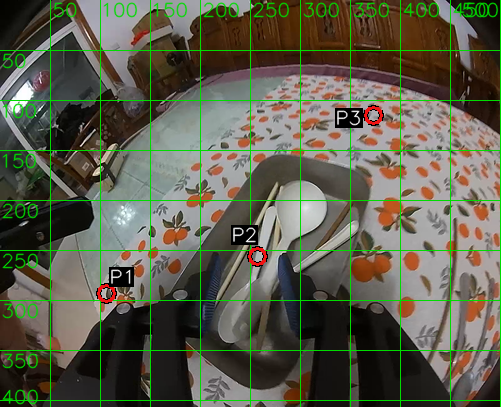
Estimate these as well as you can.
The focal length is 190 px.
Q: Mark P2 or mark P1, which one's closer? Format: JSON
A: {"value": "mark P2"}
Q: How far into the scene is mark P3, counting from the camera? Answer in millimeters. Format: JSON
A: {"value_mm": 283}
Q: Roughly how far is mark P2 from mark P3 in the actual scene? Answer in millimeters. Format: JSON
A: {"value_mm": 341}
